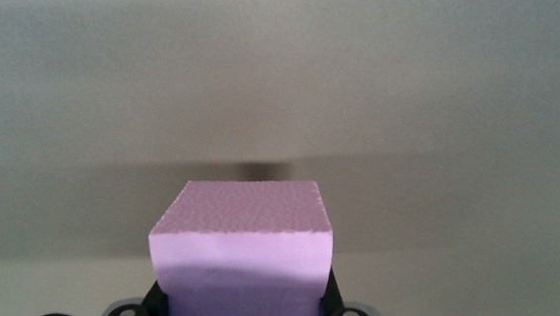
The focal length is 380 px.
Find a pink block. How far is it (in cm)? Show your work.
Position in the image: (241, 249)
Opposite edges: (157, 280), (327, 280)
Size in pixels = 327 - 157 = 170 px
Real size ≈ 5.4 cm
Distance = focal length * real size / size in pixels = 380 * 5.4 / 170 = 12.1 cm
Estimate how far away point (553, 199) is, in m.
0.21
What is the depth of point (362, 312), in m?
0.12
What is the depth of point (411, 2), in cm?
16.6
